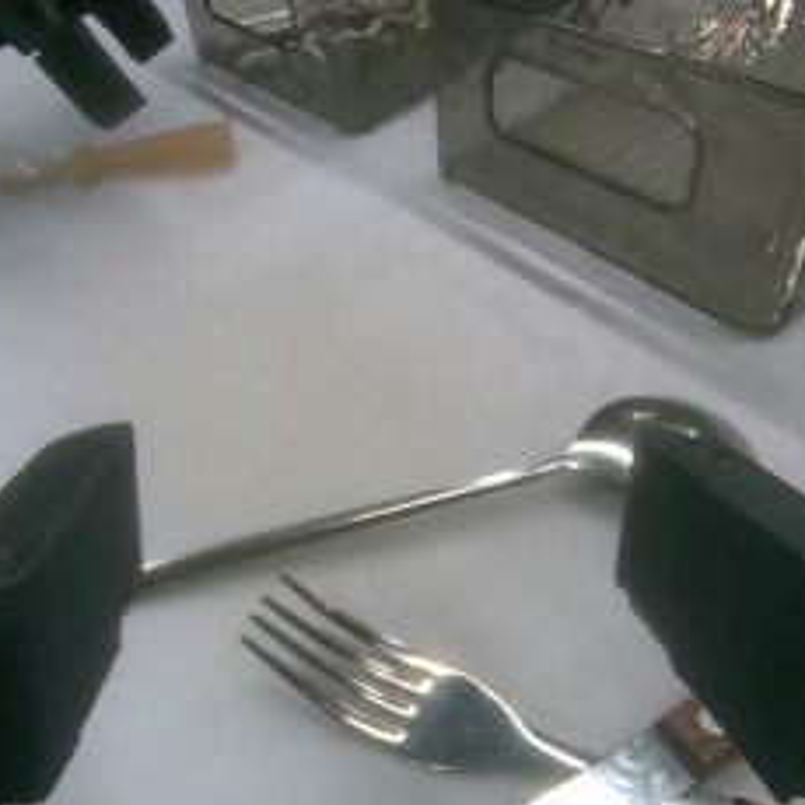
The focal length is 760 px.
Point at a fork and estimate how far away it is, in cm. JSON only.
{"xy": [411, 701], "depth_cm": 17.6}
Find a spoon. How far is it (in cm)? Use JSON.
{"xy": [603, 449], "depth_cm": 20.4}
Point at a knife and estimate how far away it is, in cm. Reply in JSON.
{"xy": [635, 796], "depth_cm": 15.0}
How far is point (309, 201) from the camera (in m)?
0.323
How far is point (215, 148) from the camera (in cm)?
35.2
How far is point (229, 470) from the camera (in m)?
0.232
